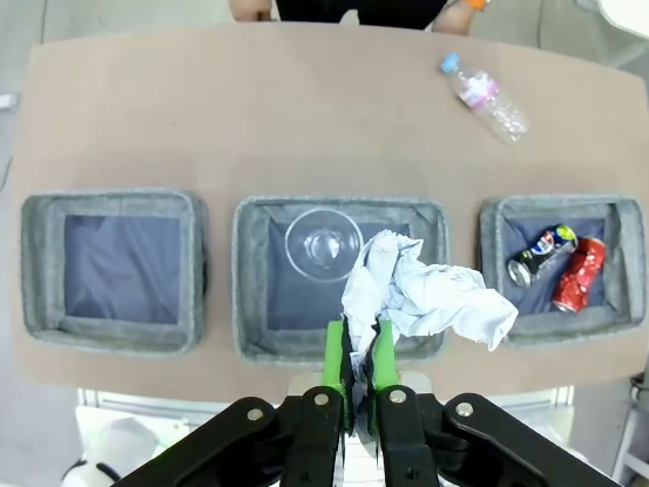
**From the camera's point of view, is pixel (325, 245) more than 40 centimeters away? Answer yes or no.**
yes

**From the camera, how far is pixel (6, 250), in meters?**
about 1.441 meters

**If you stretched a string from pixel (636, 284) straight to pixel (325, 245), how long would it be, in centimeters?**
about 51.7 centimeters

